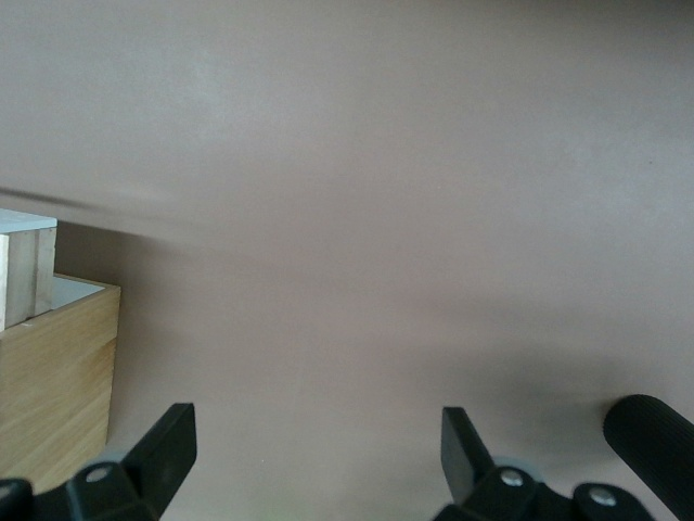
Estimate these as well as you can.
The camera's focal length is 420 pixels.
> How far does the point at <210, 413> lie from the point of view of this shot? I need it in centimeters. Leave out the unit.
61.2
> From the camera, how far is the box @ <53, 380>? I need it in centimeters. Leave out the unit.
47.3
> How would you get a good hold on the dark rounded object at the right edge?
Close the fingers gently around its sides.
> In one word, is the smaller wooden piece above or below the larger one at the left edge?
Above
> In this picture, how far from the camera is the black ribbed cylinder @ <652, 444>? I need it in centimeters. Leave out the unit.
49.8
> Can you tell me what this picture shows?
Two black gripper fingers reach in front of a plain greyish surface, with pale wooden box-like pieces at the left edge and a black rounded cylinder at the right.
